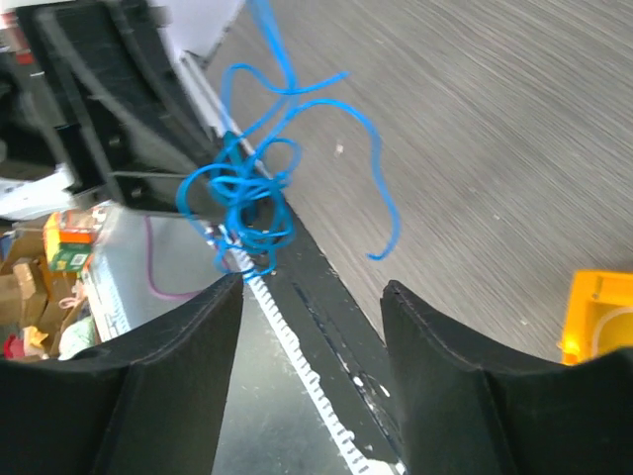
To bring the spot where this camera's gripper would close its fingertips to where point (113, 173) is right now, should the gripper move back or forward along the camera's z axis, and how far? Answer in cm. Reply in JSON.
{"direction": "forward", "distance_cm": 5.2}

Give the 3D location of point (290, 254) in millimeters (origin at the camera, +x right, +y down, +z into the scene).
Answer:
(-36, 23, 506)

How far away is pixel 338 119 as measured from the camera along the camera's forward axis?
0.466 metres

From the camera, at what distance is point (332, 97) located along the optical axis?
47.4 centimetres

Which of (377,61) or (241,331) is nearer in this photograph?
(377,61)

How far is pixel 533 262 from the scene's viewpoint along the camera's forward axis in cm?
32.9

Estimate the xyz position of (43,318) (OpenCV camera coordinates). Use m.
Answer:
(-1.819, 0.536, 2.534)

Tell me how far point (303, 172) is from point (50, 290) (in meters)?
2.600

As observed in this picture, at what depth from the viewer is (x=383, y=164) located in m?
0.426

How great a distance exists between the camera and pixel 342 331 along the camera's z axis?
450 millimetres

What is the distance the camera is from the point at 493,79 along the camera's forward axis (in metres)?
0.356

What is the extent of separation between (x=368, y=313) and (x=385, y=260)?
2.45 inches

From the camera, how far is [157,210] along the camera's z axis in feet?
0.689

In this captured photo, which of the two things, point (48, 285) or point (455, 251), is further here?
point (48, 285)

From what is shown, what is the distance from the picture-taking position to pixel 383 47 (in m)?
0.431

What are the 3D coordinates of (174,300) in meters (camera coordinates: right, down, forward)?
(-0.249, 0.110, 0.670)

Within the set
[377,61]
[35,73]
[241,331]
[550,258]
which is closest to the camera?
[35,73]

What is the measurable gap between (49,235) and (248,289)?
1.998 feet

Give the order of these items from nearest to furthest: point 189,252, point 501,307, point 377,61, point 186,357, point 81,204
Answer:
point 186,357 → point 81,204 → point 501,307 → point 377,61 → point 189,252

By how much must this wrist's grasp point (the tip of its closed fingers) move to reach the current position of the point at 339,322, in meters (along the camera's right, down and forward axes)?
(0.028, 0.081, 0.305)

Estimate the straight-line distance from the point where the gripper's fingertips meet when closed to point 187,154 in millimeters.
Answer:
88

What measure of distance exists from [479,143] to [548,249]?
0.373 ft

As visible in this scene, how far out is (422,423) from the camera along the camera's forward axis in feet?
0.297

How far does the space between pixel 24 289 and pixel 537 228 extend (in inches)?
115.03

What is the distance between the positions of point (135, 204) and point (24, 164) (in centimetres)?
13.3

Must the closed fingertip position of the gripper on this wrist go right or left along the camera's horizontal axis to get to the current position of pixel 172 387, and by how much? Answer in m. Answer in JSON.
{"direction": "left", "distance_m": 0.027}
